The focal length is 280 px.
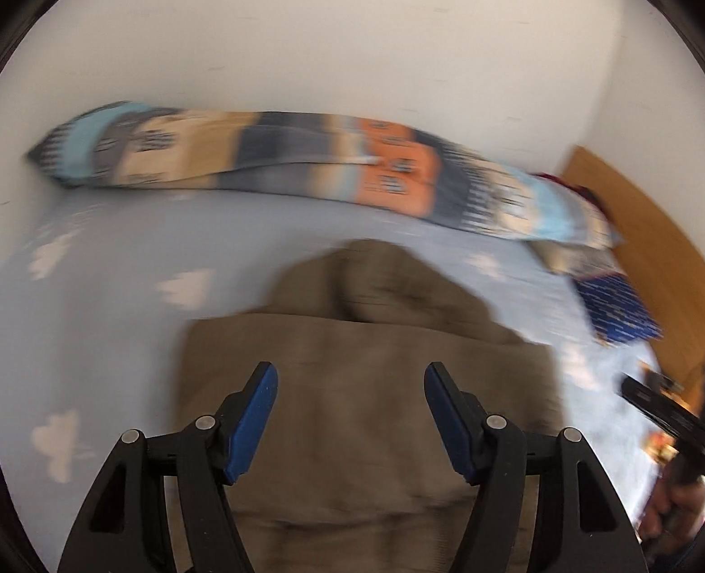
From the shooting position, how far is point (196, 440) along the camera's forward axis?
60mm

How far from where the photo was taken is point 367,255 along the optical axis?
0.322m

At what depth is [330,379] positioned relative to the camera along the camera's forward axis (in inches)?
9.00

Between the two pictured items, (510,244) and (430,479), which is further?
(510,244)

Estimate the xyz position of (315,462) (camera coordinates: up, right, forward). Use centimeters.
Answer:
(-13.3, -2.8, 18.0)

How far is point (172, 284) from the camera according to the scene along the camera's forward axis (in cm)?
34.9

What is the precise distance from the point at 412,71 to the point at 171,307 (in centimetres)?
99.2

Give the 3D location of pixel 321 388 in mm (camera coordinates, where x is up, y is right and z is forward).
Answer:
(-86, -26, 222)

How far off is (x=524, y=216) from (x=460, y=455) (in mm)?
705

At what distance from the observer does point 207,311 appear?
1.098 feet

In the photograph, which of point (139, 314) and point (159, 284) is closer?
point (139, 314)

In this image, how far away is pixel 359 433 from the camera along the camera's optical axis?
199 millimetres

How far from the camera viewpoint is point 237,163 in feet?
1.644

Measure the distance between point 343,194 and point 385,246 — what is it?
0.277 metres

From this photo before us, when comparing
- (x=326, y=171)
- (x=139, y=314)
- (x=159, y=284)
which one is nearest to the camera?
(x=139, y=314)

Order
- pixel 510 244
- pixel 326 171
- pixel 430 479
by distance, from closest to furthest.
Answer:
pixel 430 479 → pixel 326 171 → pixel 510 244

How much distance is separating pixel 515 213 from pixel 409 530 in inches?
27.07

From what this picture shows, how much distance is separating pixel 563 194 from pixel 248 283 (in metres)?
0.892

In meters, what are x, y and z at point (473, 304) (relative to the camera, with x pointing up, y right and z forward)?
(-0.023, 0.162, 0.346)

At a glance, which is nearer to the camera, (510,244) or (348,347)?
(348,347)

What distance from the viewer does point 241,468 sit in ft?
0.208

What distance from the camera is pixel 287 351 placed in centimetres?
24.0

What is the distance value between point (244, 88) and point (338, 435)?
1.030 m
